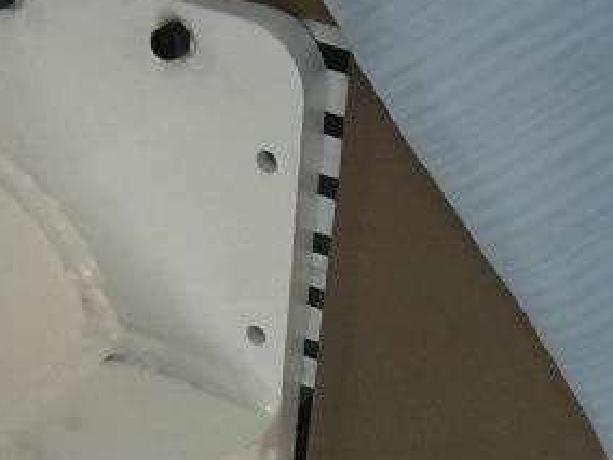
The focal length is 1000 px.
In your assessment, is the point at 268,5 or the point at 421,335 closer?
the point at 268,5

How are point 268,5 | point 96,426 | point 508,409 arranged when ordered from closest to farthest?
point 268,5 < point 508,409 < point 96,426

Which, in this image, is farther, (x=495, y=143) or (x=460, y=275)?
(x=460, y=275)

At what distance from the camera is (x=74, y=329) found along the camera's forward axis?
1.154ft

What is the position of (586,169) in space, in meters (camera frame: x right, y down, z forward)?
(0.070, -0.015, 0.246)

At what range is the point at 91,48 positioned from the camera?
30.5 cm

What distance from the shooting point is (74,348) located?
0.348m

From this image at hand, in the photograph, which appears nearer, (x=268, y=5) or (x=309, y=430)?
(x=268, y=5)

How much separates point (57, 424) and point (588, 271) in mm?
177

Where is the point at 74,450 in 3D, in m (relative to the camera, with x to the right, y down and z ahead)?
(-0.071, 0.068, 0.320)

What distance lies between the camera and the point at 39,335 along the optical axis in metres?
0.345

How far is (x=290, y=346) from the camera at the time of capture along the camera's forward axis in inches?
12.73

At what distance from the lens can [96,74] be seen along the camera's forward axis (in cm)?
30.9

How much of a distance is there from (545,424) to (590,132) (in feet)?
0.323

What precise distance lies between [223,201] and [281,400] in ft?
0.233

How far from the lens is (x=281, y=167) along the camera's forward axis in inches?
11.44

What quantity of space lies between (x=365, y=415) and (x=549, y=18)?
0.150 meters

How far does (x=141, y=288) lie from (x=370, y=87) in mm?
116

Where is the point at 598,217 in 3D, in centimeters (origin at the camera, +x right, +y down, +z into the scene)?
(7.5, -0.3, 25.0)

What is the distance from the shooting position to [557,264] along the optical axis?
0.852 ft

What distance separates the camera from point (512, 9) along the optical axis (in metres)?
0.238

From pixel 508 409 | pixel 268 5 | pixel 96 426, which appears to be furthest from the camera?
pixel 96 426

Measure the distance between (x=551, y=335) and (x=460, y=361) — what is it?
1.51 inches
